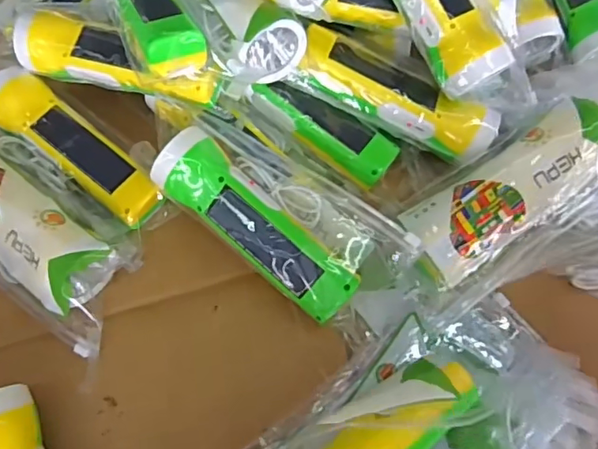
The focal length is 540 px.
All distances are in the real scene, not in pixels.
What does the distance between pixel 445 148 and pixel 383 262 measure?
11.9 centimetres

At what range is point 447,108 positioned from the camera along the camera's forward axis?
439 millimetres

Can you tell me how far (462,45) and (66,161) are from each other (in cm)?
30.8

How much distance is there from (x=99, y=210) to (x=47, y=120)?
8.2 centimetres

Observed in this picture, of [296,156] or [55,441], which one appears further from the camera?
[296,156]

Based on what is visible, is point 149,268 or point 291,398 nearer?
point 291,398

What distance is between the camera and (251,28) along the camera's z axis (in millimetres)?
362

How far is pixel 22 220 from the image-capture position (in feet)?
1.198

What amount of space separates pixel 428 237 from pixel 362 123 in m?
0.110

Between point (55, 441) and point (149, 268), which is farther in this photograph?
point (149, 268)

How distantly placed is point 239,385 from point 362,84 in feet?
0.800

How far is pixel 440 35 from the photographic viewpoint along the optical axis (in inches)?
15.78

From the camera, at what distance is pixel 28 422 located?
12.59 inches

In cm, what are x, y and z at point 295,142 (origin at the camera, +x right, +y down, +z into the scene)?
(-0.3, -6.8, 44.3)

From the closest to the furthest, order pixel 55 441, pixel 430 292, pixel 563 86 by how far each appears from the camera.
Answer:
pixel 55 441 → pixel 430 292 → pixel 563 86

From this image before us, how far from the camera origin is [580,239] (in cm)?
41.6

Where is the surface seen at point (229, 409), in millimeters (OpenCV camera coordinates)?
(-48, 126, 365)

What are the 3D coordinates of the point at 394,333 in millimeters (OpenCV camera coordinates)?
(69, 79, 395)

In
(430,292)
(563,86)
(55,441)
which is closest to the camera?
(55,441)

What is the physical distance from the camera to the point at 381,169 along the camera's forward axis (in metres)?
0.426

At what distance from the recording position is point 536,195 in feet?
1.342

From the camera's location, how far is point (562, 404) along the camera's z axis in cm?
37.5
